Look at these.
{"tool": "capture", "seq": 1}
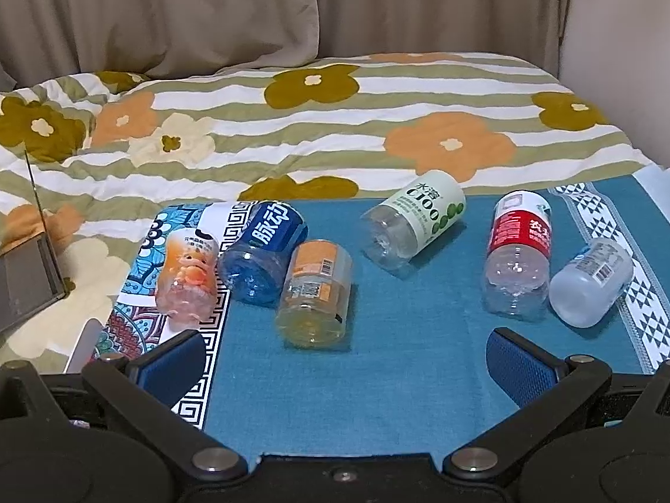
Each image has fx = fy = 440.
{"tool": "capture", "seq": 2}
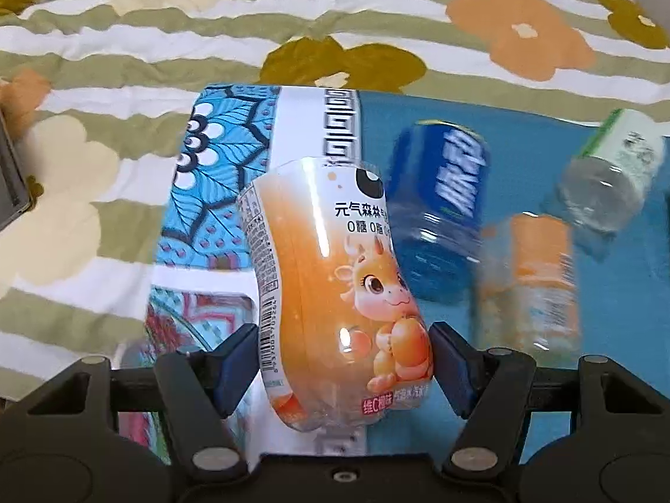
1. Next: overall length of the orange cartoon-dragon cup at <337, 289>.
3.4 inches
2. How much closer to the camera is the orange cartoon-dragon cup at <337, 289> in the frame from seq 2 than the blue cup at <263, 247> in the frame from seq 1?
10.2 inches
